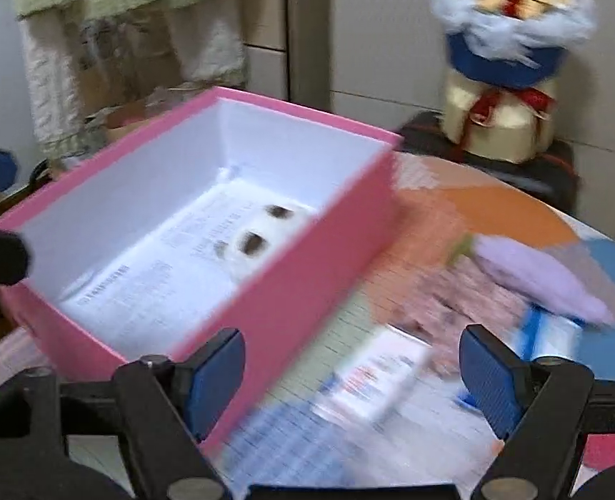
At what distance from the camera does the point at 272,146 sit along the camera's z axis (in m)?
0.52

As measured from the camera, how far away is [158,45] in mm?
1440

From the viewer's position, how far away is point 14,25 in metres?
1.37

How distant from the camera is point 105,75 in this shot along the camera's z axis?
1.54 meters

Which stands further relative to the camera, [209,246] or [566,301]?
[209,246]

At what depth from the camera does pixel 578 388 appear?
3.19 inches

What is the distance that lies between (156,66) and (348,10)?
0.72 m

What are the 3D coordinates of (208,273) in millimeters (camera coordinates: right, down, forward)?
(-87, 21, 467)

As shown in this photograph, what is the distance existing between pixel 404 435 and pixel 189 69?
1.21m

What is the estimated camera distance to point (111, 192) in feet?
1.47

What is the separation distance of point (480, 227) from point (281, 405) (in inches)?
11.09

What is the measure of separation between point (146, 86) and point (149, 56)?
106 mm

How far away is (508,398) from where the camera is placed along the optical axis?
0.10 m

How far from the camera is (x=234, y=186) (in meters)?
0.56

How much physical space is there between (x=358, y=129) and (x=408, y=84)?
0.70 m

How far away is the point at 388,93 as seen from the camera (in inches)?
43.68

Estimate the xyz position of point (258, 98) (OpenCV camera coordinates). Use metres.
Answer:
(-0.048, -0.143, 0.493)

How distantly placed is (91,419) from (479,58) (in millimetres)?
771

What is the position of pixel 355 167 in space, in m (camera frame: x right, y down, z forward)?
(0.042, -0.073, 0.469)

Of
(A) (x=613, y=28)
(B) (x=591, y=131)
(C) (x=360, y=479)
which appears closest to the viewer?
(C) (x=360, y=479)

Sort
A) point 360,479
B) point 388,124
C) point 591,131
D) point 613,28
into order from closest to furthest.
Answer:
point 360,479, point 613,28, point 591,131, point 388,124

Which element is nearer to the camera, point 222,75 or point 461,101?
point 461,101

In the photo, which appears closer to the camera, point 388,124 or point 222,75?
point 388,124
